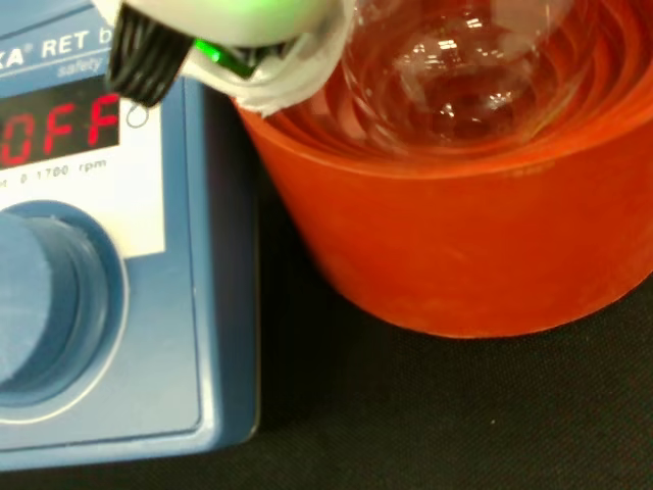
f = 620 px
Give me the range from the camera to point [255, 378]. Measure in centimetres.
About 11.9 cm
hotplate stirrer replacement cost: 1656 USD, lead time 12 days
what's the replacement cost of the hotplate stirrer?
1656 USD
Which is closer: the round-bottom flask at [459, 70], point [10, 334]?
Point [10, 334]
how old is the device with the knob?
Can't tell from a photo.
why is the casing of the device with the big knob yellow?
It's blue, not yellow.
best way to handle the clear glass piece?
Gently, it's breakable; avoid squeezing hard.
